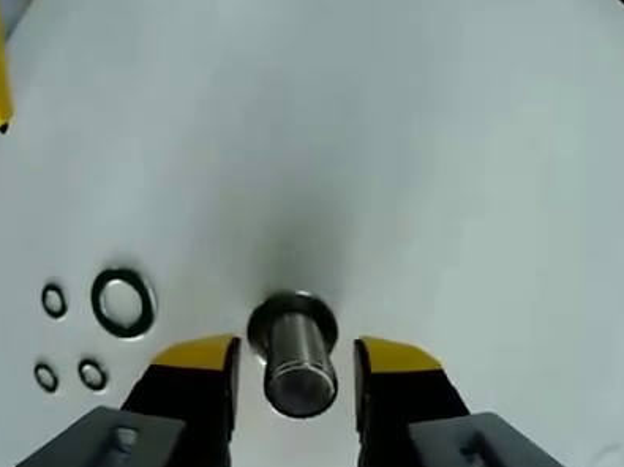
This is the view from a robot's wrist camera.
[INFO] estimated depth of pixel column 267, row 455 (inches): 5.6
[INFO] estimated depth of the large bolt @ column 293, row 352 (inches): 3.9
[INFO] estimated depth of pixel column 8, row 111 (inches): 2.4
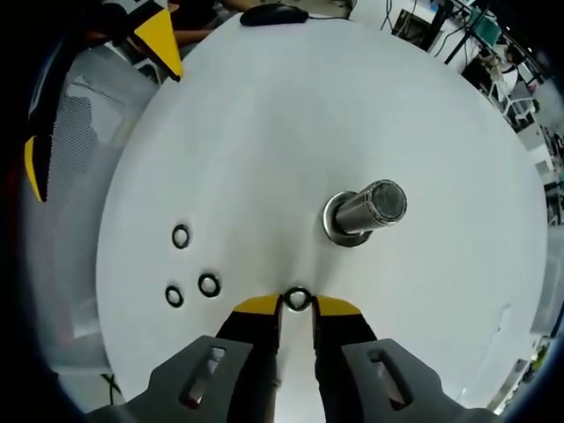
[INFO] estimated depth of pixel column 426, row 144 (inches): 5.5
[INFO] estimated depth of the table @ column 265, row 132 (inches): 5.5
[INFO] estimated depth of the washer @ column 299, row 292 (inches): 4.7
